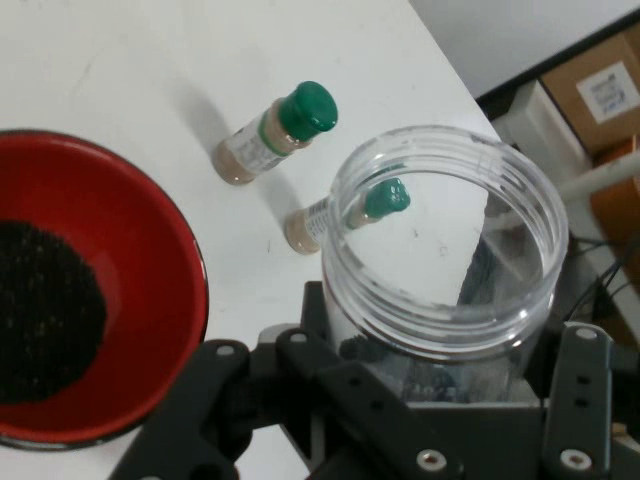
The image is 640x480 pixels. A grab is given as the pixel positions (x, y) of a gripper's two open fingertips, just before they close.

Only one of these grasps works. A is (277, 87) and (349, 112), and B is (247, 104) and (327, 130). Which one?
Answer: B

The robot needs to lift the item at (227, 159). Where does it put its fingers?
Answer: [[266, 87], [314, 159]]

